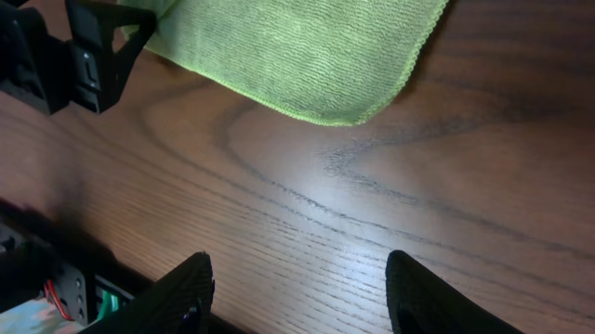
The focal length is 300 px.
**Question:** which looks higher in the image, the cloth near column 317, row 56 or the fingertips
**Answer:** the cloth near column 317, row 56

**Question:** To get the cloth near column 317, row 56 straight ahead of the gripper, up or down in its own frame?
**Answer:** up

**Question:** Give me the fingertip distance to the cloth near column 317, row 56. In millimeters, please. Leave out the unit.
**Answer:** 131

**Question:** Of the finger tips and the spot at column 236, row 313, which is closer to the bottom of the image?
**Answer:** the spot at column 236, row 313

